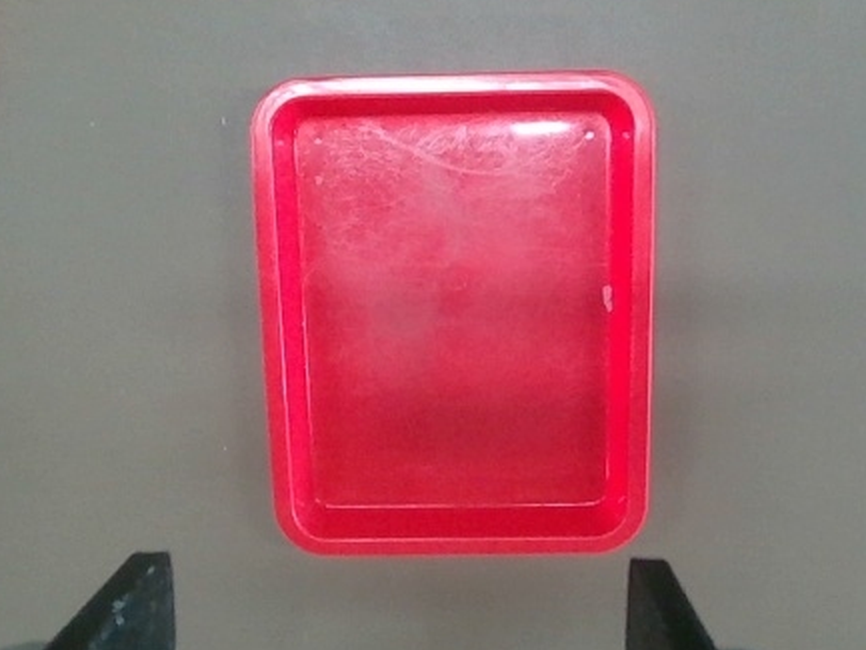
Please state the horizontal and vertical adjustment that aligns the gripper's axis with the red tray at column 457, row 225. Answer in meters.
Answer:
0.013 metres right / 0.063 metres up.
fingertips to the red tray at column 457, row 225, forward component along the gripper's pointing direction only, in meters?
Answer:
Around 0.390 metres.
